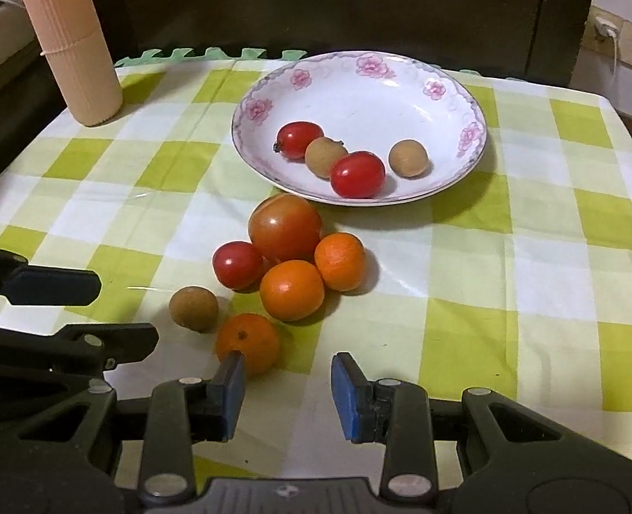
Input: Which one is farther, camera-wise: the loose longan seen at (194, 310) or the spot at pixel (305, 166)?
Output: The spot at pixel (305, 166)
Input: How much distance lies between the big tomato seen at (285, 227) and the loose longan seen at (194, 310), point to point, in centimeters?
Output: 6.8 cm
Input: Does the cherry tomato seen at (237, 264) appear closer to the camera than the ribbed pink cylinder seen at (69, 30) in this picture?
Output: Yes
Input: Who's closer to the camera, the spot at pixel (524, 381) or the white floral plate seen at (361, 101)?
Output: The spot at pixel (524, 381)
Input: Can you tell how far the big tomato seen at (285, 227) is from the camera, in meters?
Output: 0.227 m
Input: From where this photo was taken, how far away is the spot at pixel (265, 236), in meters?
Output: 0.231 m
